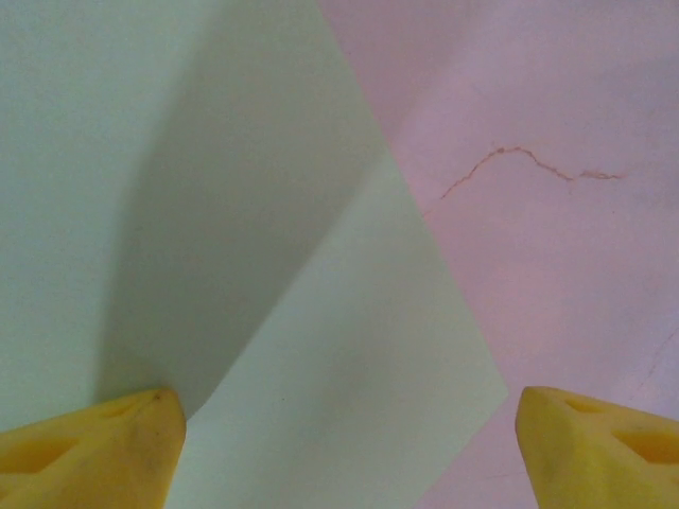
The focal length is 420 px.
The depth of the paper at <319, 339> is 10.9 cm.
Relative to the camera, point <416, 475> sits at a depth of 13.7 cm.
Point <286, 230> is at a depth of 9.9 cm.
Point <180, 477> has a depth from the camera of 9.8 cm.
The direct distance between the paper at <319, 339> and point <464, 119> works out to 7.4 cm.
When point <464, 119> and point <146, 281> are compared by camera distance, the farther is point <464, 119>.
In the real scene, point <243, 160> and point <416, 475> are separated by 11.5 cm, point to point.
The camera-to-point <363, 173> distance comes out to 10.6 cm.
